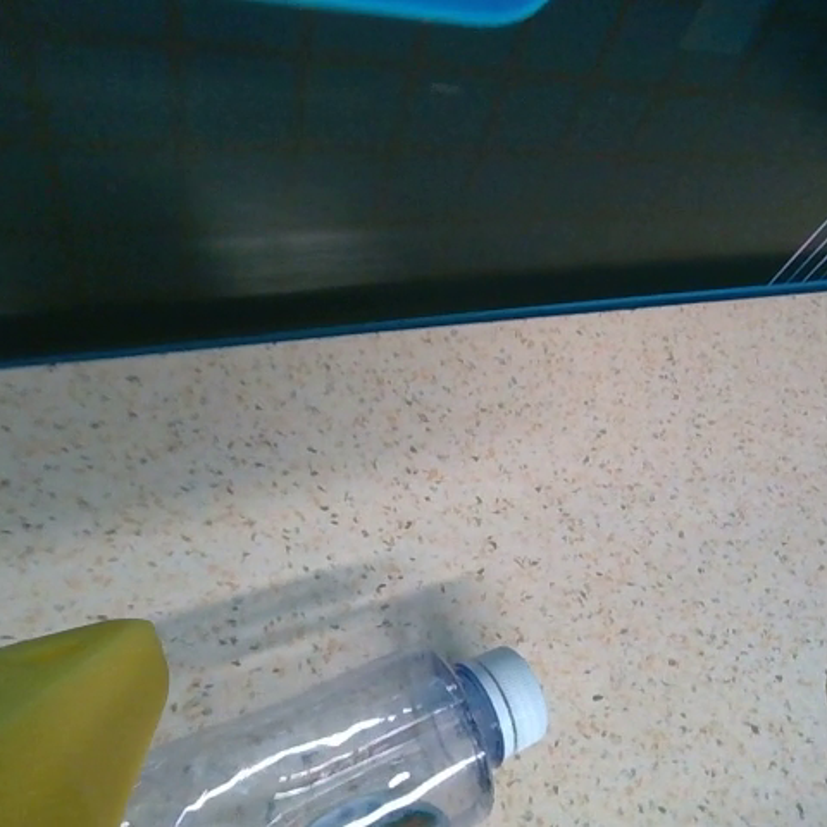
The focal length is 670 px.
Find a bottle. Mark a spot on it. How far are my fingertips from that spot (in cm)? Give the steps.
Where the fingertips would meet: at (494, 659), depth ≈ 9.3 cm
Bottle: at (400, 741), depth ≈ 19.0 cm
Forward = object depth − fingertip depth = 19.0 − 9.3 = 9.7 cm
Right of the fingertips ≈ -2.6 cm
Down from the fingertips ≈ 5.9 cm
Distance = √(forward² + right² + down²) = √(9.7² + (-2.6)² + 5.9²) = 11.6 cm
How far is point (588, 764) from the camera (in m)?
0.245
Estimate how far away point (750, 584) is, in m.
0.312
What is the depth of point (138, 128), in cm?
20.9
